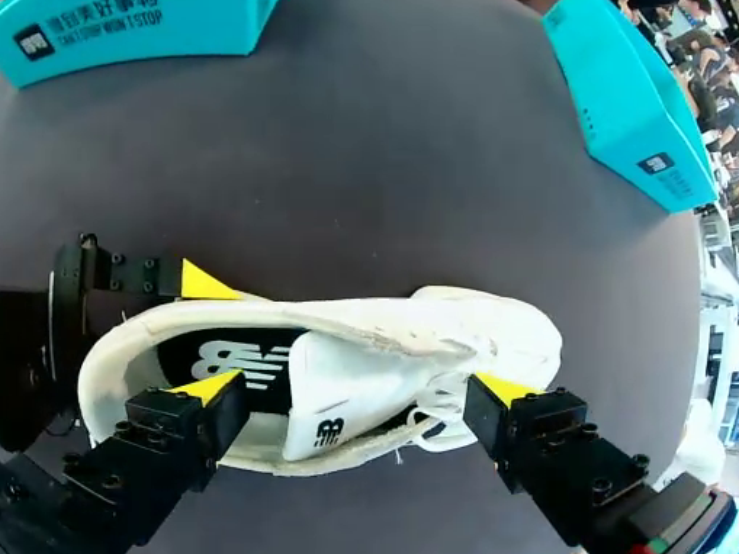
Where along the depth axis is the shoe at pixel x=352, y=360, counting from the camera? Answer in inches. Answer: 4.4
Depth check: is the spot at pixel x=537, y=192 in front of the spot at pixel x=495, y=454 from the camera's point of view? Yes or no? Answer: no
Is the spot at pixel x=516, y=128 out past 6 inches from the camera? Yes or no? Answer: yes
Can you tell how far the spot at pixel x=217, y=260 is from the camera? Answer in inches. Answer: 7.4
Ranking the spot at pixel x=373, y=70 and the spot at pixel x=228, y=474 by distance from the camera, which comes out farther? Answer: spot at pixel x=373, y=70
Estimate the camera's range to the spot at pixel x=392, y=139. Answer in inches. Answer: 9.1
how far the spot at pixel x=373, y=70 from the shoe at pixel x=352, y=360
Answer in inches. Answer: 9.9
